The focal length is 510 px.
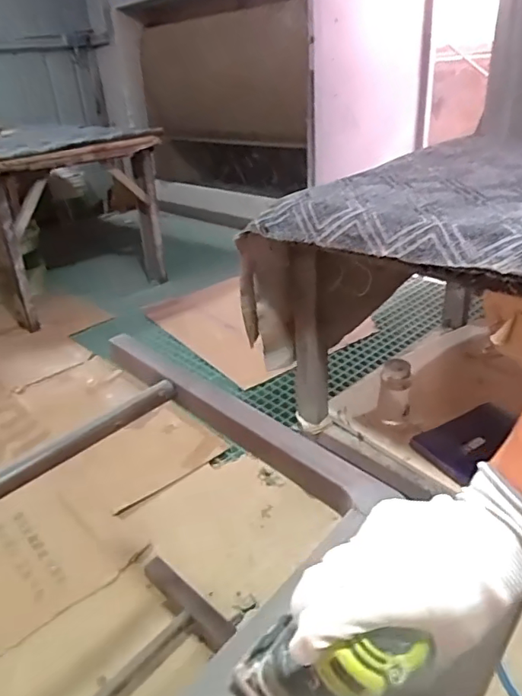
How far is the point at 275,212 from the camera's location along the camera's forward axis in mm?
1151

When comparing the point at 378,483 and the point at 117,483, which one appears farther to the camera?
the point at 117,483

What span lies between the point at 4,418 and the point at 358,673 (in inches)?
71.96

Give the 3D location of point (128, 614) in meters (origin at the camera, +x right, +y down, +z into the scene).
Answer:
(-0.297, 0.596, 1.153)

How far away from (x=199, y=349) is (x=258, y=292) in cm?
101.5

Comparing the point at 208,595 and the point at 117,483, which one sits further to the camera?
the point at 117,483

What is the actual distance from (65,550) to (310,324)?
0.83 m

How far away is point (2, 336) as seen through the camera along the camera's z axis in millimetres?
2599

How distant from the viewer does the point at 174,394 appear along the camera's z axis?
0.74m

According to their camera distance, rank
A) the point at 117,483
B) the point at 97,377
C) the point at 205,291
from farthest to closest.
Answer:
the point at 205,291, the point at 97,377, the point at 117,483

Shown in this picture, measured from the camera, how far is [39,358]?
234.2 centimetres

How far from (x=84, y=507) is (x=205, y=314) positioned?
125.1cm

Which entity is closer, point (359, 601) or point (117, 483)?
point (359, 601)

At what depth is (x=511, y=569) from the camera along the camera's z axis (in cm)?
31.6

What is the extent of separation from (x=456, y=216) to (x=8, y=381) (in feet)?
6.09

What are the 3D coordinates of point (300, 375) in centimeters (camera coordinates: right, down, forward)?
(10.9, 7.6, 140.0)

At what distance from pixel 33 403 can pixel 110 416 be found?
1430mm

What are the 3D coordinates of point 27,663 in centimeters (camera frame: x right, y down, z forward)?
(-48.7, 65.7, 107.2)

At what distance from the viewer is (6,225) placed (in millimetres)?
2306

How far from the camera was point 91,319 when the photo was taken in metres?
2.70

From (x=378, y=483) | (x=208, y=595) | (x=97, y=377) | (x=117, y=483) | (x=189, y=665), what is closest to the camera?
(x=378, y=483)

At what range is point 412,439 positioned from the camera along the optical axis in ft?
4.21

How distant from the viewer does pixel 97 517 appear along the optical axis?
1381mm
